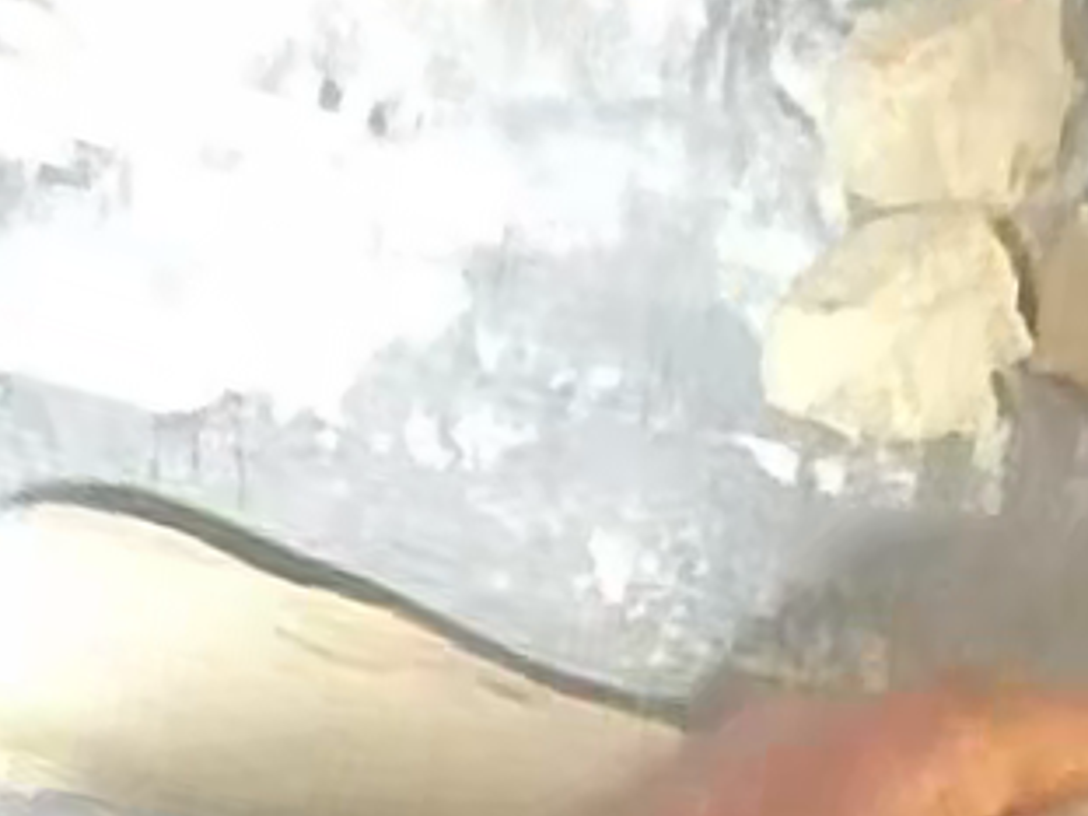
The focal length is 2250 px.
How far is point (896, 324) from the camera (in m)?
0.420
